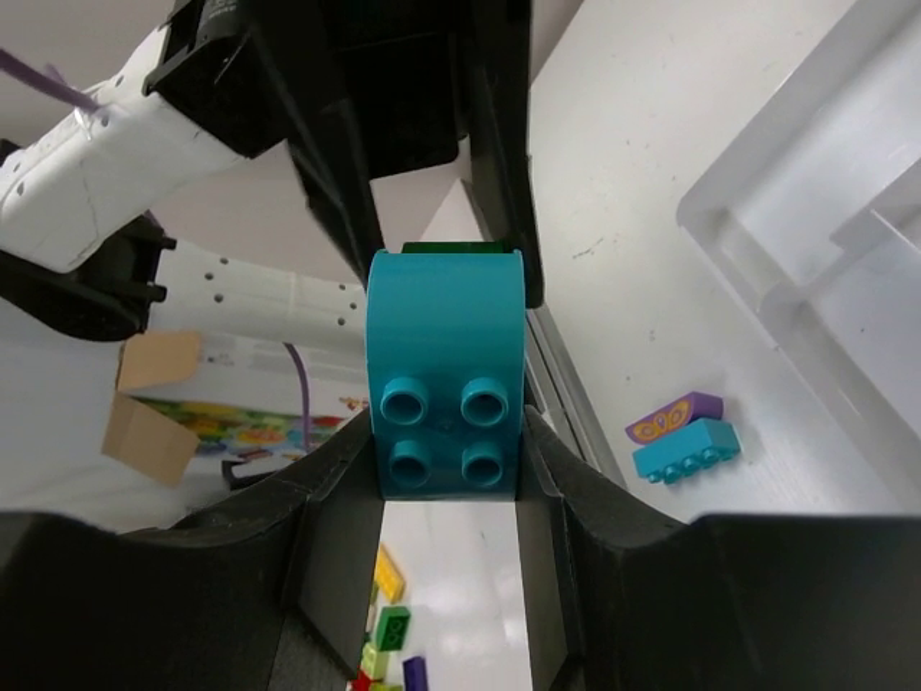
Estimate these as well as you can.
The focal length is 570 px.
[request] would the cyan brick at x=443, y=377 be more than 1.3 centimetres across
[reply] Yes
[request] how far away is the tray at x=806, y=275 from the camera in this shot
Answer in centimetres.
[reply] Around 35.3 centimetres
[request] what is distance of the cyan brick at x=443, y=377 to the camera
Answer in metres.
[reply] Around 0.114 metres
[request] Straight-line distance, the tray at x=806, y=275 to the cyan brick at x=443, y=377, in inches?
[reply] Around 12.9 inches
